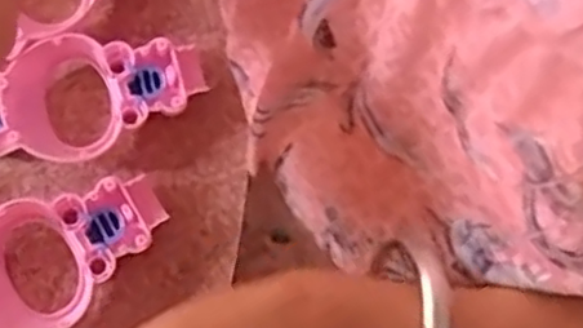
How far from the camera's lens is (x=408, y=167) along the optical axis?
12.72 inches

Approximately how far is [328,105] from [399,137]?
0.035 m

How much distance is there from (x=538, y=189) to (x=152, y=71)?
188 mm

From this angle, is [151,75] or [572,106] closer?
[572,106]

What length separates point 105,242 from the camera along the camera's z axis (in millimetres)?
352

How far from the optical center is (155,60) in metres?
0.371

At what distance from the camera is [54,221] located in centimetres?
35.5

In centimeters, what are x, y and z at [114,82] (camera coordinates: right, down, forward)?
(-8.5, -3.9, 36.9)

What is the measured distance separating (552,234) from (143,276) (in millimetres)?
181

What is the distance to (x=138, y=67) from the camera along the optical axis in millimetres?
370

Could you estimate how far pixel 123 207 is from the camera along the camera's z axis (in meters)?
0.353

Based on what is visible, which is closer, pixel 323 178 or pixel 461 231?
pixel 461 231

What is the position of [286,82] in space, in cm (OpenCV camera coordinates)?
(-0.2, -3.4, 32.4)

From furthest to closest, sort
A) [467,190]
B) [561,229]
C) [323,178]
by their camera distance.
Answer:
[323,178]
[467,190]
[561,229]

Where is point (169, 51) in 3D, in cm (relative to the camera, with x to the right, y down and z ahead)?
(-5.8, -5.4, 36.9)

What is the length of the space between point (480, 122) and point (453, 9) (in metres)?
0.038

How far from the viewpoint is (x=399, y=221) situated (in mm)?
342

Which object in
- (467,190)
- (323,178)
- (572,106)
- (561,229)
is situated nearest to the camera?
(572,106)

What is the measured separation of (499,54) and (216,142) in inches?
6.78

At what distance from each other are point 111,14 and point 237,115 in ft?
0.269

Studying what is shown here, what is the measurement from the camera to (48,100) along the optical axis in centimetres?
38.0

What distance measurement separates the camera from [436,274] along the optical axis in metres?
0.293

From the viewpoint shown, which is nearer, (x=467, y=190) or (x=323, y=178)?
(x=467, y=190)
